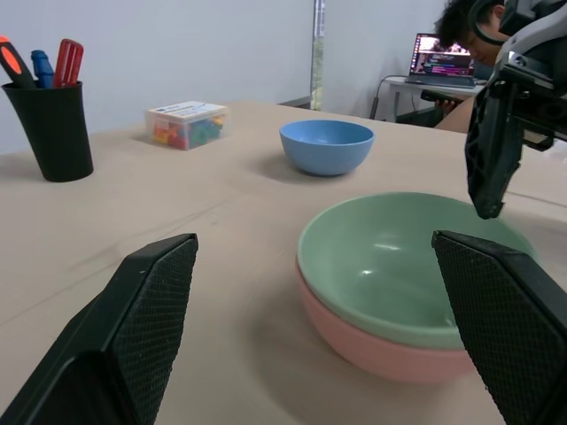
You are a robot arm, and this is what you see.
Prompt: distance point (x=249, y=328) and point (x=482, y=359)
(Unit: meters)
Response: ~0.186 m.

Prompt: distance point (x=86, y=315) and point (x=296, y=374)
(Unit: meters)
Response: ~0.176 m.

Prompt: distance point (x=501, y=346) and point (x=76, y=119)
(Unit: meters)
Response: ~0.519 m.

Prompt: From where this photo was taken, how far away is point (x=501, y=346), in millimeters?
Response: ~70 mm.

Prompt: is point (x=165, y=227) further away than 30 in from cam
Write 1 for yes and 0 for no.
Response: 0

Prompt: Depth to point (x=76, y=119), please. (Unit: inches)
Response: ~17.9 in.

